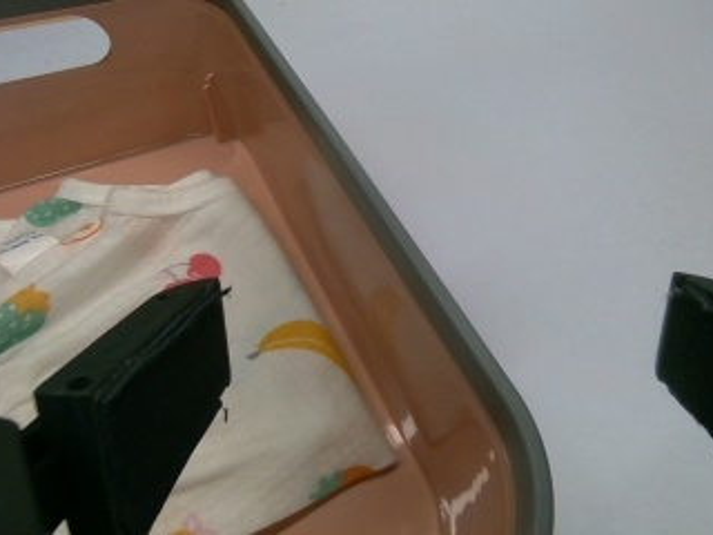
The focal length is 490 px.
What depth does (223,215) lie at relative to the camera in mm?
222

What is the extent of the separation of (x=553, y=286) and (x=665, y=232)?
0.08m

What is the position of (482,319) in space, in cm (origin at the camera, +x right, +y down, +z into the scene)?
(5.8, 2.4, 21.9)

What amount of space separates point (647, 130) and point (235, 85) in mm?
248

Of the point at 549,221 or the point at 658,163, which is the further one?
the point at 658,163

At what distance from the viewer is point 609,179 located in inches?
10.56

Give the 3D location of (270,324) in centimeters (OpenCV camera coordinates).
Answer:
(-3.4, 2.3, 19.7)

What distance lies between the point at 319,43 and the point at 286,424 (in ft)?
0.88

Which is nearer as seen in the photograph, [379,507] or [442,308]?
[442,308]

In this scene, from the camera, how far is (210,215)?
221 mm

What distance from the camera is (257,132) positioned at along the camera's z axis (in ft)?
0.80

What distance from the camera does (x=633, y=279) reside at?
23.1 centimetres

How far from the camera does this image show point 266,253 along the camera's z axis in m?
0.22

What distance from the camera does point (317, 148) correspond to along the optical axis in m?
0.16

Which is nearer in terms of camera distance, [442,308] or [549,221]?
[442,308]

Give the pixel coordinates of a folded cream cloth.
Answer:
[110, 290]

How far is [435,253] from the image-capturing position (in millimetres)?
240

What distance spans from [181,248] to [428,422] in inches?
5.04
